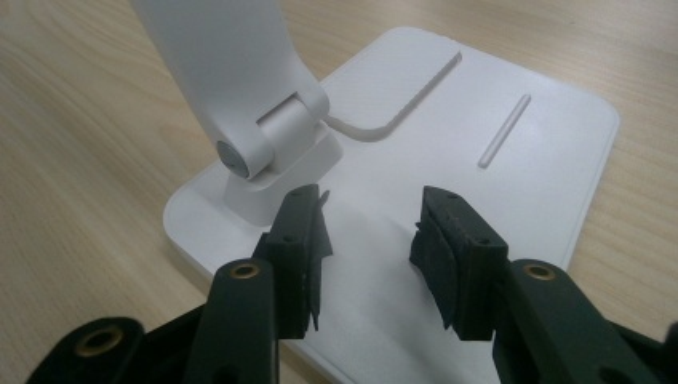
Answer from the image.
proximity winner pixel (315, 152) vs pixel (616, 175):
pixel (315, 152)
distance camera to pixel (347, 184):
5.1in
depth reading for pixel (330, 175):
5.2in
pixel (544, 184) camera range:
5.1in
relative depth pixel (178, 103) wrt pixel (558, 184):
2.2in
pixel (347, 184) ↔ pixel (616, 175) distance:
4.8in
